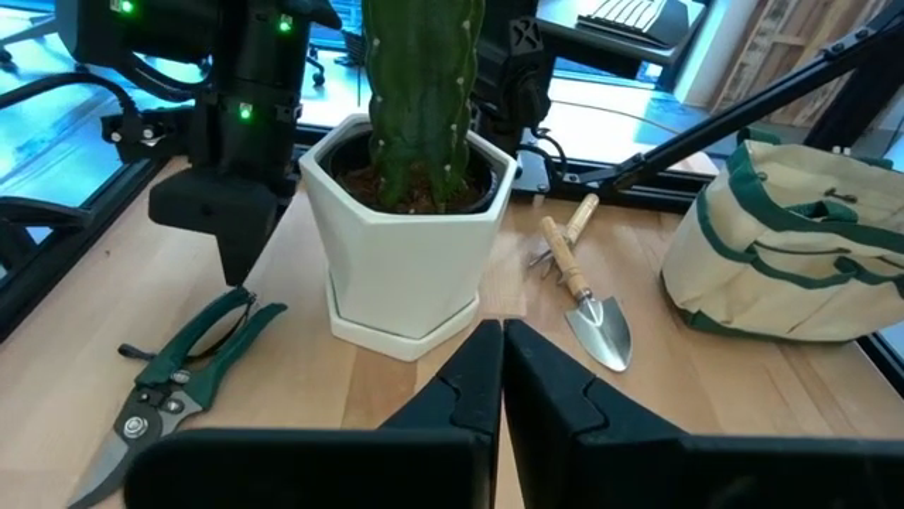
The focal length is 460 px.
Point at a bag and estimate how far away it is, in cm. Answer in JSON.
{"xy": [791, 241], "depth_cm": 33.2}
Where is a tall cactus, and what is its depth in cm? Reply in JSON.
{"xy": [421, 106], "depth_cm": 26.0}
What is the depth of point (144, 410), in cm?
28.6
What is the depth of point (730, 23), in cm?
278.9
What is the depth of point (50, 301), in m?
0.34
